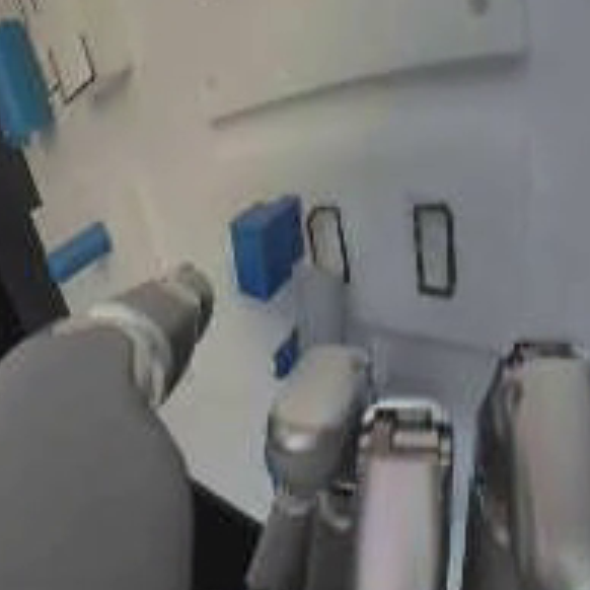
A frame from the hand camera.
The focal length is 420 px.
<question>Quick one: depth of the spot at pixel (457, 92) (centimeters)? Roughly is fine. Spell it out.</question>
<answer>Eleven centimetres</answer>
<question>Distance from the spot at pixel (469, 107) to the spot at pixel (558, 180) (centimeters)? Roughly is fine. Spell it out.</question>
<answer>Three centimetres</answer>
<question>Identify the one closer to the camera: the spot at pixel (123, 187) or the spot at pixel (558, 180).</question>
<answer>The spot at pixel (558, 180)</answer>
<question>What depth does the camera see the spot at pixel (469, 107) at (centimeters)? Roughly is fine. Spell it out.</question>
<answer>Ten centimetres</answer>
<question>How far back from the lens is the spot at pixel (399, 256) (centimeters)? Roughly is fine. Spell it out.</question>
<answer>Thirteen centimetres</answer>
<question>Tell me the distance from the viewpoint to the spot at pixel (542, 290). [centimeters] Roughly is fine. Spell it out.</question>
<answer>Eleven centimetres</answer>
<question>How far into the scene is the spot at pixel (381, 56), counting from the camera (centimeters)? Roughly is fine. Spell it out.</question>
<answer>Eleven centimetres</answer>
